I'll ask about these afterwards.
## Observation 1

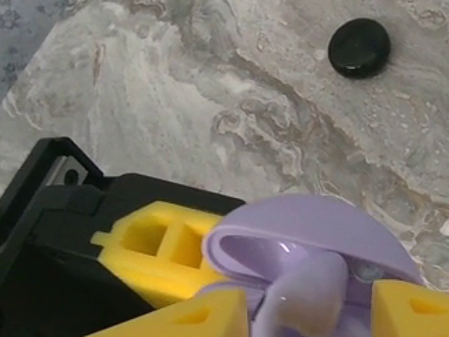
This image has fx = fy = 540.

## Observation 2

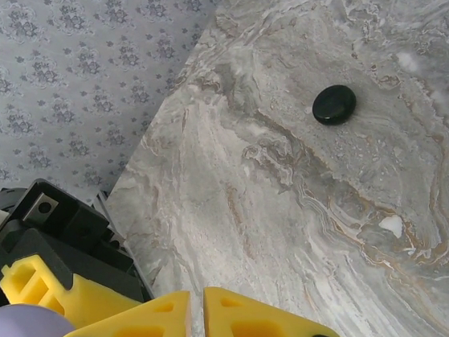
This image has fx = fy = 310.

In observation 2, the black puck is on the right.
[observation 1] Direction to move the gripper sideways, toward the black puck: right.
